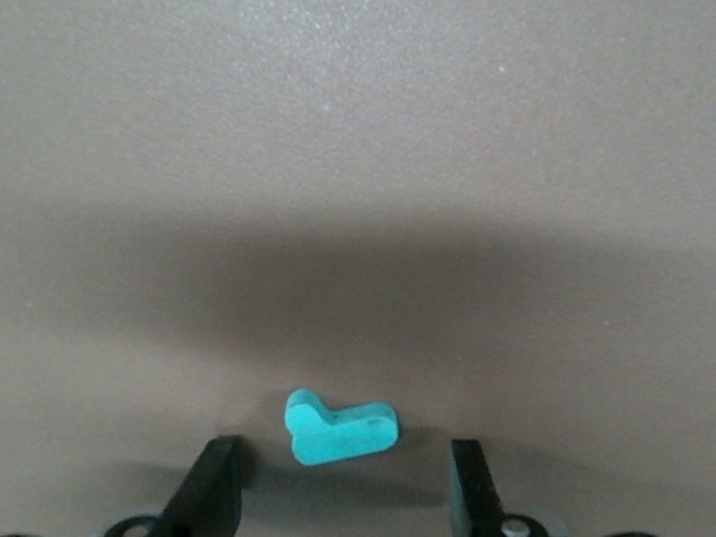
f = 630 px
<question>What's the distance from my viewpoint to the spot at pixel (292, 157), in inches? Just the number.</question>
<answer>5.7</answer>
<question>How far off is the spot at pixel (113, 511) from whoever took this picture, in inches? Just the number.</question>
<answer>6.4</answer>
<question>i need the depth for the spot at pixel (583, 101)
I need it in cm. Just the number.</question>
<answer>14.2</answer>
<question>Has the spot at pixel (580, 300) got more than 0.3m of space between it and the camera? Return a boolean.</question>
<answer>false</answer>
